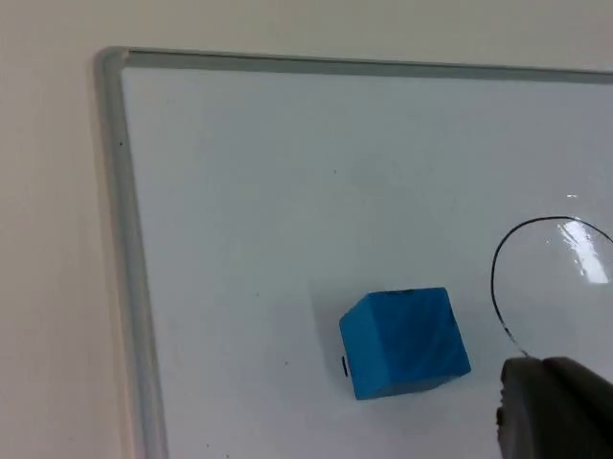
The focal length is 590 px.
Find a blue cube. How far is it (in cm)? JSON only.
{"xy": [403, 343], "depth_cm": 31.1}
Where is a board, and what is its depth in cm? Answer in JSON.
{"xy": [285, 186], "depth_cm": 40.3}
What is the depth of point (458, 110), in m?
0.49
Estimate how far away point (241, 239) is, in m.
0.37
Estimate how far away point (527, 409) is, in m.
0.10
